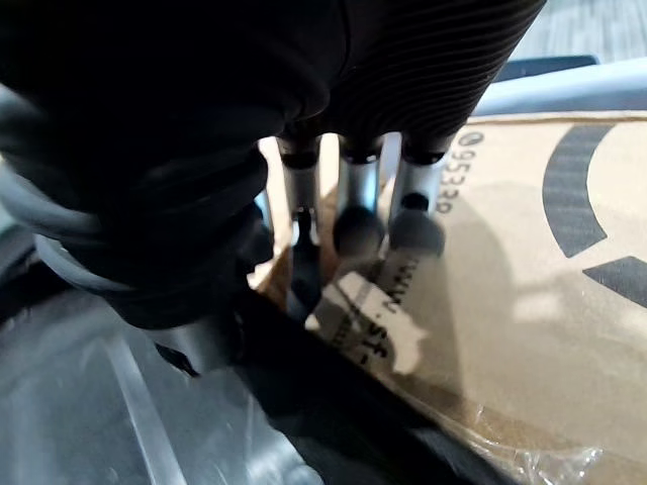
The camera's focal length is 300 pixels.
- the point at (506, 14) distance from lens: 0.038 metres.
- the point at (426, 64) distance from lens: 0.081 metres.
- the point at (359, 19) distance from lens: 0.054 metres.
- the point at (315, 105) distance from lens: 0.080 metres.
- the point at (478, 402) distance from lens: 0.074 metres.
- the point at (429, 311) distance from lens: 0.129 metres.
